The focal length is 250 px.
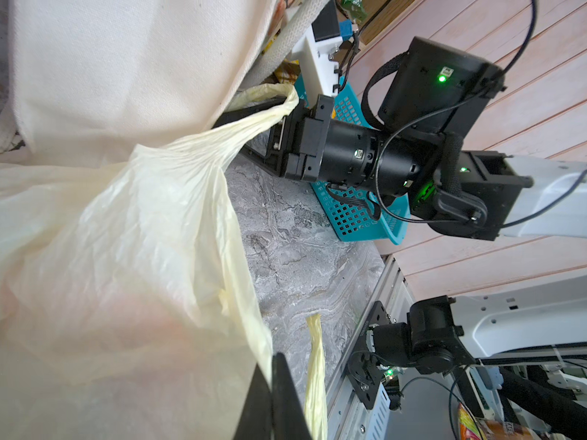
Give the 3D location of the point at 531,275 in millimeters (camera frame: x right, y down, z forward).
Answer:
(521, 115, 596)

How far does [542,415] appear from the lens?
907mm

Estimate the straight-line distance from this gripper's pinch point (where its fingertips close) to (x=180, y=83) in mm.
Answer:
169

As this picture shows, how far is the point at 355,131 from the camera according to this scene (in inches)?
9.38

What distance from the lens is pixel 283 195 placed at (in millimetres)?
427

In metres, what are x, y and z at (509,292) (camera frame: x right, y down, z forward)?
(0.276, 0.088, 0.345)

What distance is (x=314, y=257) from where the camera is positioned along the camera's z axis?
0.427 m

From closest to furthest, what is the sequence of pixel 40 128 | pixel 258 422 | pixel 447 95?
pixel 258 422 → pixel 40 128 → pixel 447 95

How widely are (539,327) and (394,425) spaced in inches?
10.23

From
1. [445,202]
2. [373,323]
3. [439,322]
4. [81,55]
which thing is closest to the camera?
[81,55]

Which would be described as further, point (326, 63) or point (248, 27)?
point (326, 63)

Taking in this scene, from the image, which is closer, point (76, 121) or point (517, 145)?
point (76, 121)

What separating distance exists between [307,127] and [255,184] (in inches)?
7.60

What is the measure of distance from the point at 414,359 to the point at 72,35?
1.611 feet

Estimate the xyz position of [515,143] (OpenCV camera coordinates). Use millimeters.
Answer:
(452, -146, 559)

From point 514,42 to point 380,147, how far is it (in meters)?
0.511

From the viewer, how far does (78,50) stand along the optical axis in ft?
0.413

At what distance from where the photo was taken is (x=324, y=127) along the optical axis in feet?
0.666

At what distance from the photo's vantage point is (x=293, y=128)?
0.223m

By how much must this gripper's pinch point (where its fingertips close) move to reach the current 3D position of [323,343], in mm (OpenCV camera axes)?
(52, 117, 273)

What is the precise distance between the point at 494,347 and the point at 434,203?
9.41 inches

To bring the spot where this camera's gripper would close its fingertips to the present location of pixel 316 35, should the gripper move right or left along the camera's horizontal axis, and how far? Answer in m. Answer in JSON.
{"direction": "right", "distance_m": 0.028}

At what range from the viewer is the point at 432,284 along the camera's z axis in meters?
0.700

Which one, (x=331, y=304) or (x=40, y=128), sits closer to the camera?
(x=40, y=128)

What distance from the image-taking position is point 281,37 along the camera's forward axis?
202 mm

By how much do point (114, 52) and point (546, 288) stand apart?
476 mm

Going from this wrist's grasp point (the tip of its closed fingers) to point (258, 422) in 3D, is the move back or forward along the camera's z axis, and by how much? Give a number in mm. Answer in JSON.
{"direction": "back", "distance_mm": 31}
